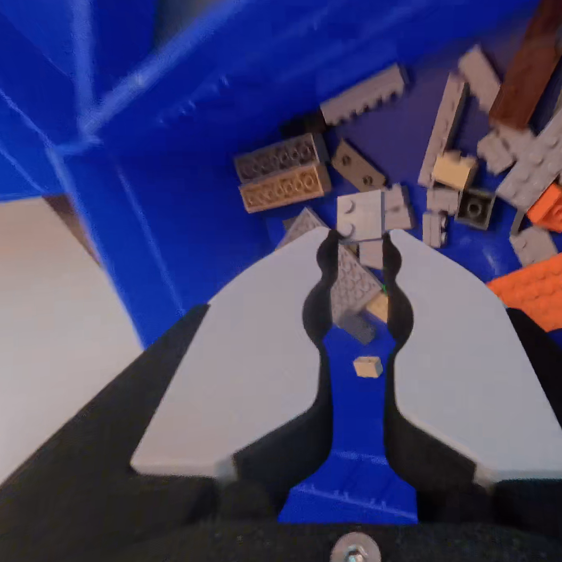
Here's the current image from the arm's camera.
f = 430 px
### distance from the spot at pixel 125,388 to the spot at pixel 506,357?
(A) 45 millimeters
(B) 30 millimeters
(C) 105 millimeters
(D) 69 millimeters
(D) 69 millimeters

### How far away from the viewer does the spot at pixel 366,8 sit?
(A) 267 millimeters
(B) 132 millimeters
(C) 540 millimeters
(B) 132 millimeters

### Seen from the camera, which is farther off, the spot at pixel 506,357 or the spot at pixel 195,19?
(A) the spot at pixel 506,357
(B) the spot at pixel 195,19
(B) the spot at pixel 195,19

### Give the depth of the spot at pixel 92,406 relative to the camera.
(A) 426 millimeters
(B) 79 millimeters
(C) 243 millimeters
(D) 138 millimeters
(B) 79 millimeters

### Please verify whether the lens is less than 620 millimeters from the spot at pixel 53,88.
(A) No
(B) Yes
(B) Yes

### Guess how far the spot at pixel 125,388 is from the lens.
(A) 239 millimeters
(B) 139 millimeters
(C) 47 millimeters
(D) 81 millimeters
(D) 81 millimeters

